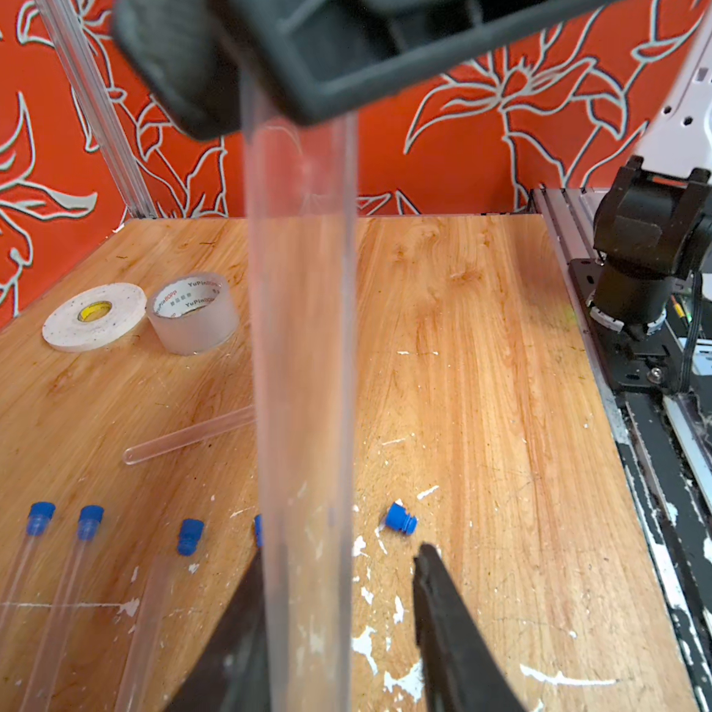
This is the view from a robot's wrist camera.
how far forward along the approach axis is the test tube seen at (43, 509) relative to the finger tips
about 17.6 centimetres

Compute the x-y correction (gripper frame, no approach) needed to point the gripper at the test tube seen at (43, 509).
25.3 centimetres left and 18.2 centimetres down

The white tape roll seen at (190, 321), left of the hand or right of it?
left

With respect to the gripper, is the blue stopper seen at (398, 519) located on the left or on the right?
right

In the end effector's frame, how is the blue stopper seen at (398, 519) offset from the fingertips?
3.1 centimetres right, 15.8 centimetres down and 14.6 centimetres forward

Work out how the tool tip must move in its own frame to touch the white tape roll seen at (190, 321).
17.9 centimetres left, 10.3 centimetres down and 34.4 centimetres forward

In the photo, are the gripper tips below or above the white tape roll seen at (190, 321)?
below

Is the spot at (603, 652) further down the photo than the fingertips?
yes

